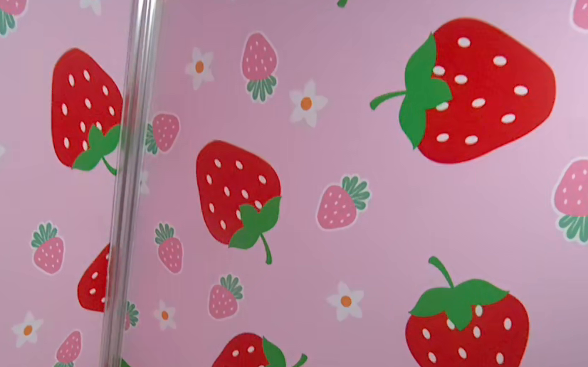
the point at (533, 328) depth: 0.68 meters.
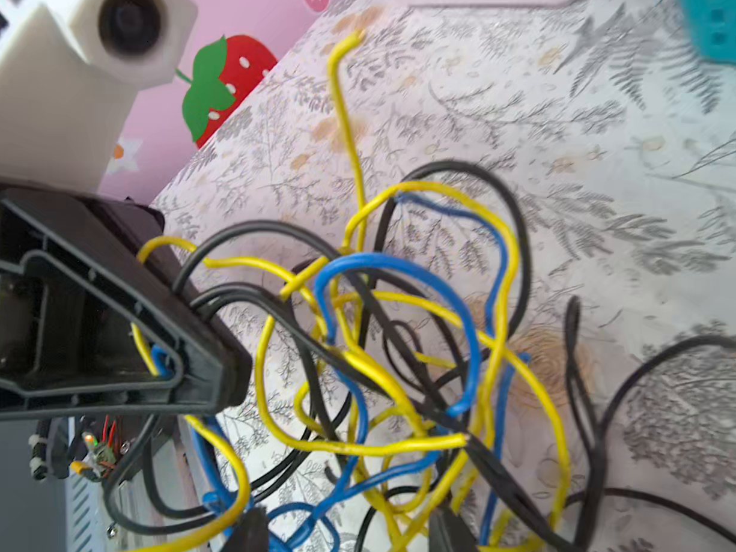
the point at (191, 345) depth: 0.11 meters.
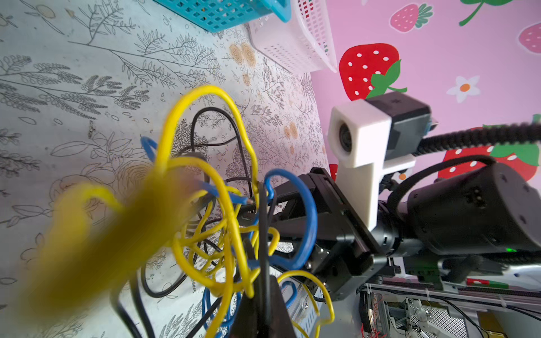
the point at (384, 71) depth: 0.59 meters.
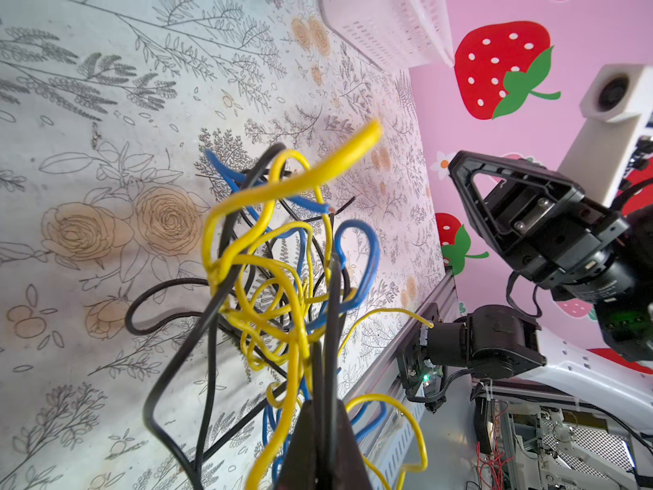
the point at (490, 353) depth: 0.36 meters.
